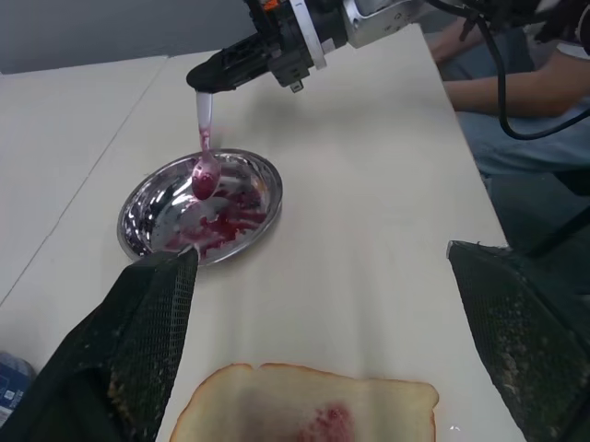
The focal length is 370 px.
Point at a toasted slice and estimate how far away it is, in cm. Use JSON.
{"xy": [273, 402], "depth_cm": 19.9}
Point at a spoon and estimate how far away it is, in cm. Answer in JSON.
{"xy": [206, 175], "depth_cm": 32.9}
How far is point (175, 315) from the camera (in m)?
0.083
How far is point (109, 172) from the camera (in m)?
0.397
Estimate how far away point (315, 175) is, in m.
0.336
